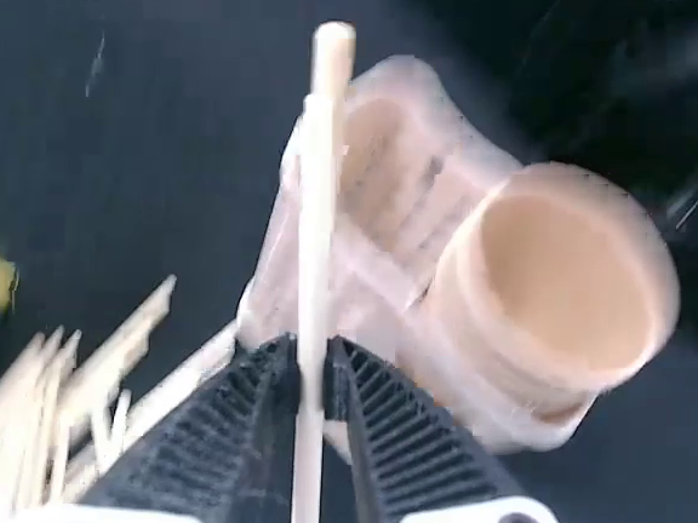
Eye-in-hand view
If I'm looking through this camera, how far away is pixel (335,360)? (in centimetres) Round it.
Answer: Around 13 cm.
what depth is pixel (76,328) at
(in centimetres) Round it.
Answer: Around 31 cm.
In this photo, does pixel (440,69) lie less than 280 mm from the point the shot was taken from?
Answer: No.
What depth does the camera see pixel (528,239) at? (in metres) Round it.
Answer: Around 0.23 m.
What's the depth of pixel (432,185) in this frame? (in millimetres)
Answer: Around 272 mm.
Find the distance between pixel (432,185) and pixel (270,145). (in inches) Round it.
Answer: Around 6 in.
